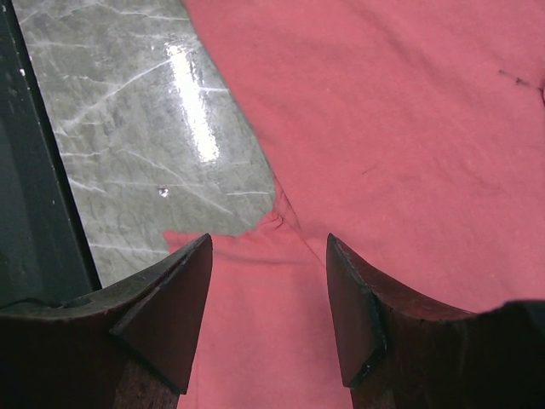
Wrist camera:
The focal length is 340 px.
the red cloth at column 394, row 111 offset from fingertips along pointing direction:
11.9 centimeters
the red cloth at column 394, row 111 horizontal offset from tool tip:
8.5 centimeters to the right
